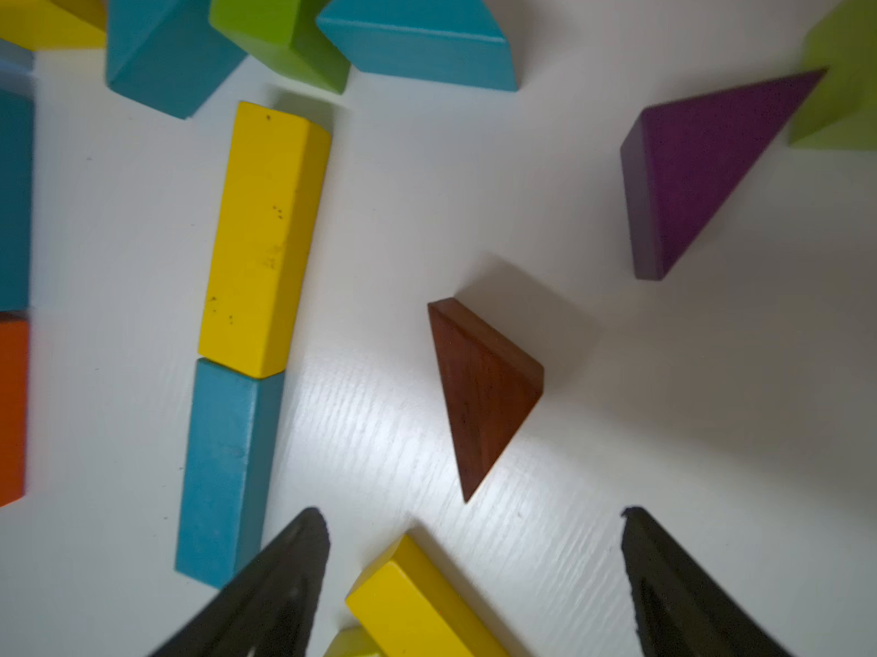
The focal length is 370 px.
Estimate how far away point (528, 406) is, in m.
0.109
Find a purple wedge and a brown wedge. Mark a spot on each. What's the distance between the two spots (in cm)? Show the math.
Purple wedge: pixel (688, 167), depth ≈ 9.6 cm
Brown wedge: pixel (484, 390), depth ≈ 10.9 cm
Difference in the image plane ≈ 7.6 cm
Depth difference = 10.9 − 9.6 = 1.3 cm
Distance = √(difference in the image plane² + depth difference²) = √(7.6² + 1.3²) = 7.7 cm
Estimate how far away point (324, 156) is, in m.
0.138
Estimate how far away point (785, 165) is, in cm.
11.5
